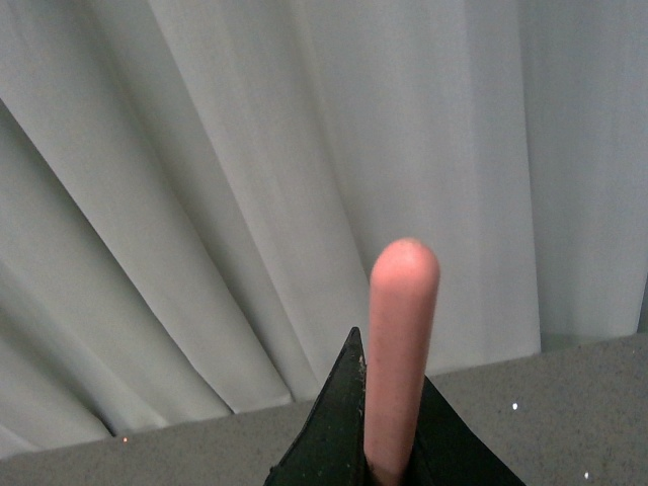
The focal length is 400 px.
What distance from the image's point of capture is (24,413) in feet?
1.737

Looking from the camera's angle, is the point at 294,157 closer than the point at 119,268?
Yes

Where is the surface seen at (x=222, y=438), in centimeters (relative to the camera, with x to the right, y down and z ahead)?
(-12.8, 24.1, 50.5)

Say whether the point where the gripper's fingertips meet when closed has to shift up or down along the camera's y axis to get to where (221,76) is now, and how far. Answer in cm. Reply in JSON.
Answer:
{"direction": "up", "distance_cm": 14.1}

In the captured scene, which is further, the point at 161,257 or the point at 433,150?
the point at 161,257

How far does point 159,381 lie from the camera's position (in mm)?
481

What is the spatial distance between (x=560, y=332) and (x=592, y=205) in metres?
0.191

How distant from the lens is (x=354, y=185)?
0.377 metres

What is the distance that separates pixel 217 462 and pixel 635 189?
52.7 centimetres

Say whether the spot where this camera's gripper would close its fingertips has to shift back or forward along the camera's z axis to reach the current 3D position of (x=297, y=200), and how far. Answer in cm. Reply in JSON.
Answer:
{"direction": "forward", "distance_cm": 23.6}

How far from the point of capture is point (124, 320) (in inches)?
16.52

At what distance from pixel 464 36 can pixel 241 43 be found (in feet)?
0.493

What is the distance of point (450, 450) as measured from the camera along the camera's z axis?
61mm

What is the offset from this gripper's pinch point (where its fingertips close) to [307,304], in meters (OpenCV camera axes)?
(-0.025, 0.034, 0.303)

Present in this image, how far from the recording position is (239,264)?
1.371 ft

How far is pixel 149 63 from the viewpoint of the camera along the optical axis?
30.5 centimetres

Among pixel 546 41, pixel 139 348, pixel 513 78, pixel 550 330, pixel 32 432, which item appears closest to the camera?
pixel 513 78

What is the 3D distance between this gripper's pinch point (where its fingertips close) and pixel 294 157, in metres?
0.240

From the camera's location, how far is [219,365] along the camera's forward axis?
0.452 metres

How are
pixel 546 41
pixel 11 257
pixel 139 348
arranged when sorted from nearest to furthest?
pixel 546 41 → pixel 11 257 → pixel 139 348

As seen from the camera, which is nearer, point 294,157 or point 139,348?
point 294,157

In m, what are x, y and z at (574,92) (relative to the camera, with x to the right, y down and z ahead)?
(0.211, -0.131, 0.336)

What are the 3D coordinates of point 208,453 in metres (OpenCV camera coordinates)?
(-0.143, 0.254, 0.494)

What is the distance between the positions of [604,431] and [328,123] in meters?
0.388

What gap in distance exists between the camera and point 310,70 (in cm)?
31.2

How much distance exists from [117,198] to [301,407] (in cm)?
33.2

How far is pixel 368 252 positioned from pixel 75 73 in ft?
0.948
